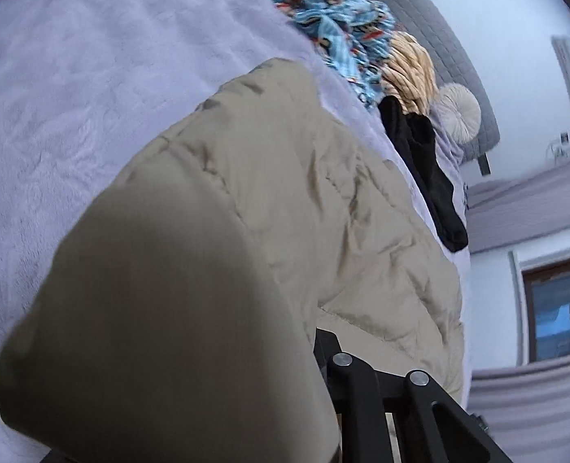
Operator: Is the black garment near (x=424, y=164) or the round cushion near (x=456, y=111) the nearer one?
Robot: Should be the black garment.
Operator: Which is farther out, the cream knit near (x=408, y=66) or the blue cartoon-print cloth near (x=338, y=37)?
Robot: The cream knit is further.
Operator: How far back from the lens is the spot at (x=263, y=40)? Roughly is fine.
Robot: Estimated at 244 millimetres.
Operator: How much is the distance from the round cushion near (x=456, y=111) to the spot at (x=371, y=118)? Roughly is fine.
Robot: My estimate is 1159 millimetres.
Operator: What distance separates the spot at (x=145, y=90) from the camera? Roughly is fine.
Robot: Approximately 130 millimetres.
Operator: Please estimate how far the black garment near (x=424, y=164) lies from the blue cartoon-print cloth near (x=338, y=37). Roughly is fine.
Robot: Straight line: 321 millimetres.
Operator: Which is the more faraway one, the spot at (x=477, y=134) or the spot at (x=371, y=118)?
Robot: The spot at (x=477, y=134) lies farther out.
